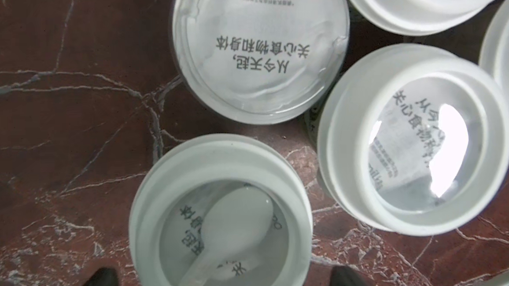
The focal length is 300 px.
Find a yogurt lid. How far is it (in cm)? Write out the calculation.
Position in the image: (260, 18)
Endpoints: (171, 25), (348, 25)
Size in the image = 348 - 171 = 177 px
Physical size ≈ 6.9 cm
Depth = focal length × physical size / size in the image = 300 × 6.9 / 177 = 11.7 cm
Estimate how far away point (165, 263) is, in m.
0.10
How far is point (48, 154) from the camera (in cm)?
17.3
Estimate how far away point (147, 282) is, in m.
0.10
